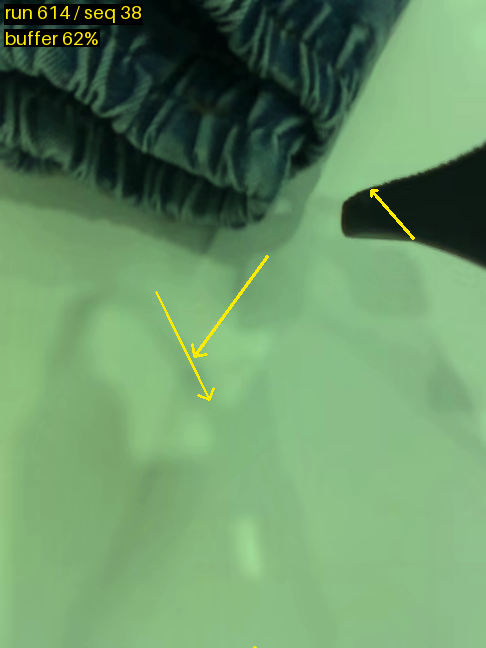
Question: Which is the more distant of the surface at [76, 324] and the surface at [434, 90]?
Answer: The surface at [434, 90].

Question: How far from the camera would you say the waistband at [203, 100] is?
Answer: 0.158 metres.

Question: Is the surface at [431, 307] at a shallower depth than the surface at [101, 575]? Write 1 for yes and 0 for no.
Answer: 0

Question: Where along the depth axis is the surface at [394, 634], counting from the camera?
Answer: 0.151 metres.

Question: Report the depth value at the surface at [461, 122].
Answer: 0.223 metres.

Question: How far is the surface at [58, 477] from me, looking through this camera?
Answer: 0.154 metres.

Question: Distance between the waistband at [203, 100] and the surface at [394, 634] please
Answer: 0.139 metres.

